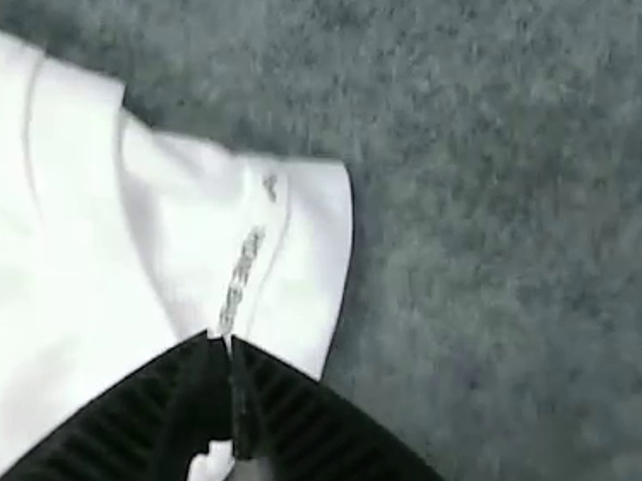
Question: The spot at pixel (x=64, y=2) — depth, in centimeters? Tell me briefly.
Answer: 16.1 centimetres.

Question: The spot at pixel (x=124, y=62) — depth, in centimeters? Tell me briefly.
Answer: 16.6 centimetres.

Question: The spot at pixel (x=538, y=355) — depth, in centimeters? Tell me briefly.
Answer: 20.0 centimetres.

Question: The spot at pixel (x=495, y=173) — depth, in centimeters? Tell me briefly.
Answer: 18.4 centimetres.

